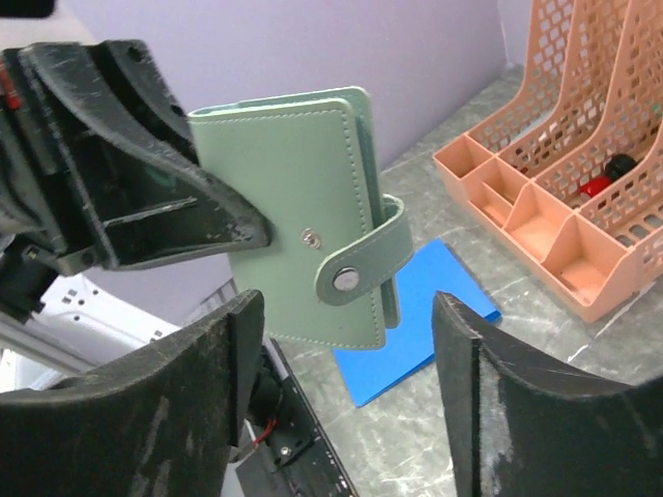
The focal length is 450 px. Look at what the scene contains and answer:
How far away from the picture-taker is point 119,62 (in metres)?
0.211

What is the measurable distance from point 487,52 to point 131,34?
2.155 feet

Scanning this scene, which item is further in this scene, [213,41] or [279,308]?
[213,41]

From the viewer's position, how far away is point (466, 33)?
0.849 meters

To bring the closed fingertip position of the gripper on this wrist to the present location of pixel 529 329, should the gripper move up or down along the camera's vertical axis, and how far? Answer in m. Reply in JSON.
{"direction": "down", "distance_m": 0.084}

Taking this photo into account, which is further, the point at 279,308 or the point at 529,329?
the point at 529,329

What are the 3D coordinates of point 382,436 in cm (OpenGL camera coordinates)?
(6.5, -23.4, -55.7)

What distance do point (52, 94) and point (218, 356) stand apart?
0.509 ft

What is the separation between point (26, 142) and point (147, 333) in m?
0.388

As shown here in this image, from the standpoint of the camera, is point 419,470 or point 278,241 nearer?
point 278,241

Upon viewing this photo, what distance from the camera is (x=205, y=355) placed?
0.097m

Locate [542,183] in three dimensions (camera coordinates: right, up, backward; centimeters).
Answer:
(28.4, 8.7, -58.5)

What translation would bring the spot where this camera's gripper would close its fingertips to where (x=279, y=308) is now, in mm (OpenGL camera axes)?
(-28, -9, -55)

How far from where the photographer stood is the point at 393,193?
825 mm

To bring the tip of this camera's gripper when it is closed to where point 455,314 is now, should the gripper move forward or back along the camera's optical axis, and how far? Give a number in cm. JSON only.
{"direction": "back", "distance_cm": 3.7}

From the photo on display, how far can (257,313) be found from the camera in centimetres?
14.0

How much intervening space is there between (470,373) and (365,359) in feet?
1.829

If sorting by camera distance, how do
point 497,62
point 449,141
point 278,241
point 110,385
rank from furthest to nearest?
point 497,62 > point 449,141 > point 278,241 > point 110,385

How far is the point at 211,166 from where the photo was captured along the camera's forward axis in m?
0.188

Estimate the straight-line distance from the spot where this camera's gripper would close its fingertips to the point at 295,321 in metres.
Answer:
0.058

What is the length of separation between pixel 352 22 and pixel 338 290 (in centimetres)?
70.2

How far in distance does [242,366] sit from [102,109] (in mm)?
134

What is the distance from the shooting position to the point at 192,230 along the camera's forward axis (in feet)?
0.671

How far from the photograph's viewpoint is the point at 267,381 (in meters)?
0.638

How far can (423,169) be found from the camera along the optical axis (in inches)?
32.64

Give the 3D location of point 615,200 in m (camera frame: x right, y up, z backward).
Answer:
(0.352, 0.060, -0.529)

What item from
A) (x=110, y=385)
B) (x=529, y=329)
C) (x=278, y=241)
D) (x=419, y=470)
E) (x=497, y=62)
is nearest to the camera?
(x=110, y=385)
